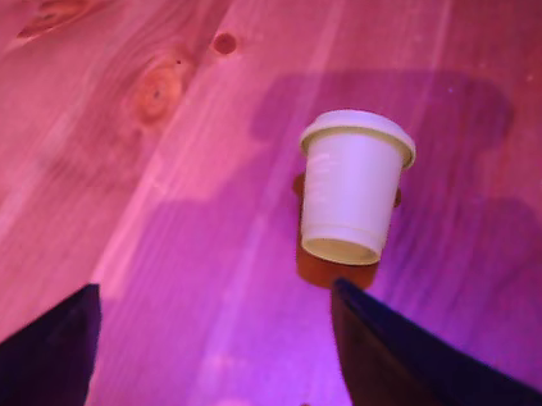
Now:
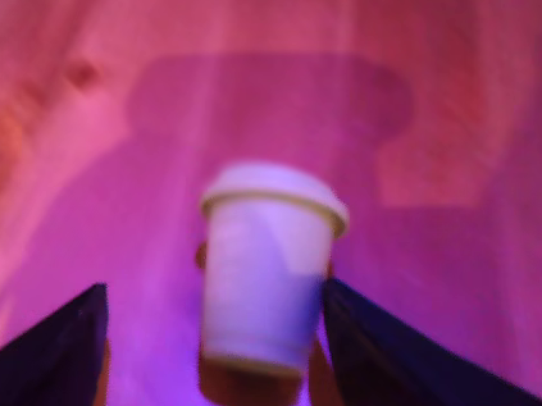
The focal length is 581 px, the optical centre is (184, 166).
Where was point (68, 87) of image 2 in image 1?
[215, 54]
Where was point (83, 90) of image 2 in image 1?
[226, 56]
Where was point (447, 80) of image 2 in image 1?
[530, 58]
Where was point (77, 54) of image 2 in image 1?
[223, 30]
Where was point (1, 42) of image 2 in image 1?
[164, 18]
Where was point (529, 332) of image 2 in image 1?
out of view
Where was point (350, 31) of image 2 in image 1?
[449, 17]
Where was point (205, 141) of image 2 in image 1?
[319, 96]
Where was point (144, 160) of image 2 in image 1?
[270, 107]
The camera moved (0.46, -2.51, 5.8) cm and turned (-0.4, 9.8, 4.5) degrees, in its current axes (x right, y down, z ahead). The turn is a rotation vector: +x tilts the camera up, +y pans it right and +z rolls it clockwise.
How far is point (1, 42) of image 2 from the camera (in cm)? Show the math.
Match in image 1: (164, 18)
Lens distortion: small
Corrected for the turn = (164, 18) rotated by (0.4, -9.8, -4.5) degrees = (51, 16)
Shift in x = 51 - 1 = 50 px
Pixels from centre = 51 - 184 = -133 px
Depth = (focal length * move right - pixels from centre * move ahead) / shift = (581 * 0.46 - (-133) * 5.8) / 50 = (267.26 - (-771.4)) / 50 = 1038.66 / 50 = 20.8 cm
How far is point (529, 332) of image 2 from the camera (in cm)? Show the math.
Match in image 1: out of view, so can't triangulate
Estimated depth: about 14.5 cm
